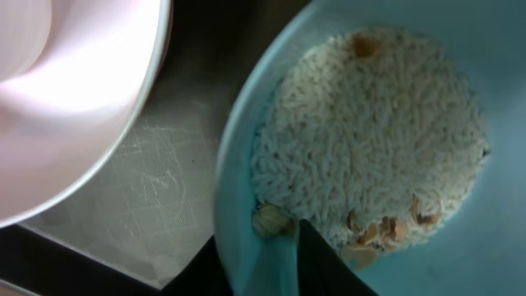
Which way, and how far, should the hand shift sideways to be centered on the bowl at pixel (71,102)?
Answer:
69 millimetres left.
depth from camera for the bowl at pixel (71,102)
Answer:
96 millimetres.
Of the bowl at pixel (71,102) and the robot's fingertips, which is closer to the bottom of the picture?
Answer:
The robot's fingertips.
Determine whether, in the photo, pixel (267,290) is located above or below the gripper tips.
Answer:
Below.
